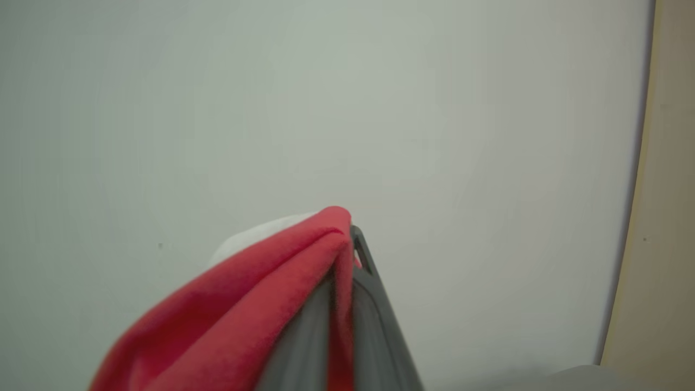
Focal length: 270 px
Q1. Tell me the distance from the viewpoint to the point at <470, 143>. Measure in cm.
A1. Around 52.4cm.

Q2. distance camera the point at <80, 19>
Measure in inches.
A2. Around 12.6in.

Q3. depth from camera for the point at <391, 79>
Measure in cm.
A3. Around 47.5cm.

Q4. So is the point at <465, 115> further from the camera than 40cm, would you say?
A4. Yes.

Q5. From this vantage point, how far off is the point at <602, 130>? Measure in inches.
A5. Around 22.4in.

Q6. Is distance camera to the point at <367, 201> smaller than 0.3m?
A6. No.

